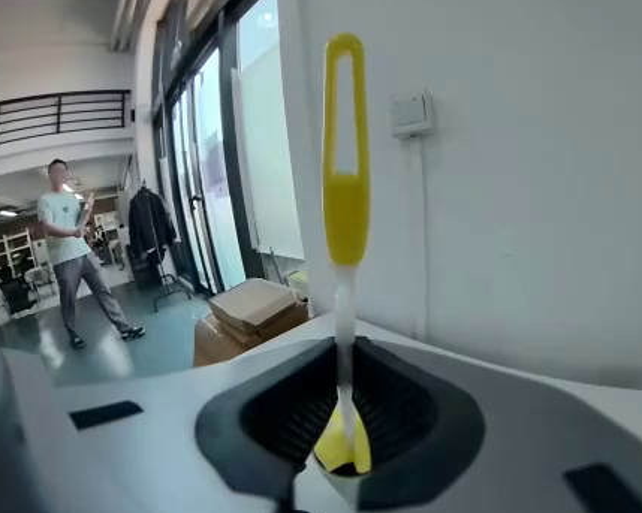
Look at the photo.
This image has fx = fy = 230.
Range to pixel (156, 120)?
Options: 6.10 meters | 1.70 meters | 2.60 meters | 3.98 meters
2.60 meters

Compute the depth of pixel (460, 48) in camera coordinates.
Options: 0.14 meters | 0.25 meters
0.25 meters

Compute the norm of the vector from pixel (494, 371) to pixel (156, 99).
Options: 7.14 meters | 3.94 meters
3.94 meters

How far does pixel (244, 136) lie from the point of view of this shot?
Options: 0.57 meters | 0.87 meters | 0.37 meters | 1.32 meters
1.32 meters

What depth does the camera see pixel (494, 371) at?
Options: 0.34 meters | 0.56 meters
0.34 meters

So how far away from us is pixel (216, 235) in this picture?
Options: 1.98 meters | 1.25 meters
1.98 meters

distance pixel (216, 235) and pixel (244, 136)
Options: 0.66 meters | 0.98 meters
0.98 meters

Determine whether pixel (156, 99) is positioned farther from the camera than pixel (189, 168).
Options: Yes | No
Yes

